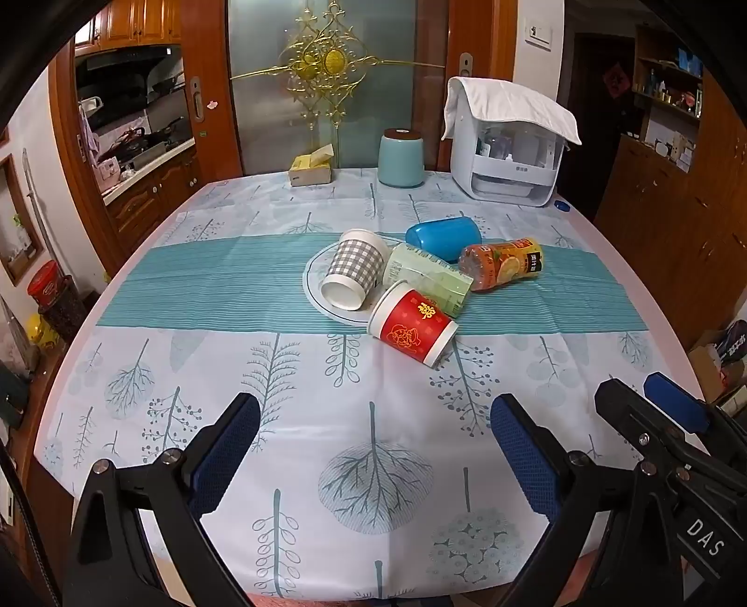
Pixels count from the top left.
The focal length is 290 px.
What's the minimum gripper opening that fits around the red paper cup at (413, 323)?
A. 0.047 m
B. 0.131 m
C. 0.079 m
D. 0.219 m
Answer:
C. 0.079 m
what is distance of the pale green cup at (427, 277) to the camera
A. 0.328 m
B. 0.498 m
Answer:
A. 0.328 m
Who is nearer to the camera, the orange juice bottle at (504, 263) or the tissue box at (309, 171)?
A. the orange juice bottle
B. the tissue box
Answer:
A. the orange juice bottle
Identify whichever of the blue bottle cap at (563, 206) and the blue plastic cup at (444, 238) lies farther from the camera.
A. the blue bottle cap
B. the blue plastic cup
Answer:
A. the blue bottle cap
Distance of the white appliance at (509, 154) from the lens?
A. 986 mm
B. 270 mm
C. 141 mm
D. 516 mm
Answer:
D. 516 mm
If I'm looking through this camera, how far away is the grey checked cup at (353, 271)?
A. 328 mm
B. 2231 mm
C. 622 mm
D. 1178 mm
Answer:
A. 328 mm
